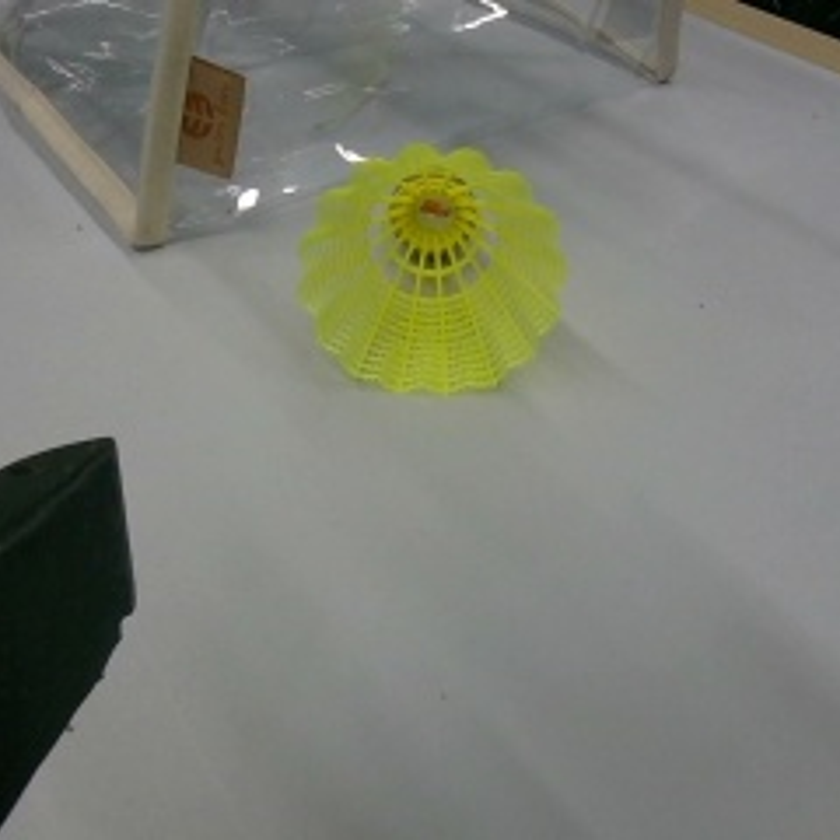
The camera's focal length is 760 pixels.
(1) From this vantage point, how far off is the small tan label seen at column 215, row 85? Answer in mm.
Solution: about 221 millimetres
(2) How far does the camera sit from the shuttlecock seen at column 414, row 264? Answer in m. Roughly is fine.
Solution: about 0.20 metres
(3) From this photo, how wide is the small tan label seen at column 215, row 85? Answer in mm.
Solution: about 17 millimetres
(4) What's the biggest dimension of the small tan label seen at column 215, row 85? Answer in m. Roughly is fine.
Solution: about 0.03 metres
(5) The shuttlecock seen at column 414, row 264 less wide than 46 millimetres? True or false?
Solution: false
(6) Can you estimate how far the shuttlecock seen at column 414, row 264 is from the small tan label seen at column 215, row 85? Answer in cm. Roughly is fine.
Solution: about 8 centimetres
